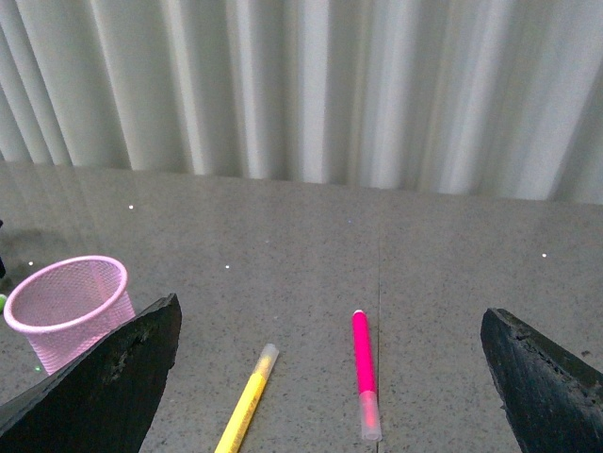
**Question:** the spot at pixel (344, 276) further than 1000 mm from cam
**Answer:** No.

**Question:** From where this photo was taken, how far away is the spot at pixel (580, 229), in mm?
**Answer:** 561

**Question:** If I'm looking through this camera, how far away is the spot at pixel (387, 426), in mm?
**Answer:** 301

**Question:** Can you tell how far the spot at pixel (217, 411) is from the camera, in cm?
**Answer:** 31.3

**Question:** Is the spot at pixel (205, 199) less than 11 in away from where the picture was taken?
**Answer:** No.

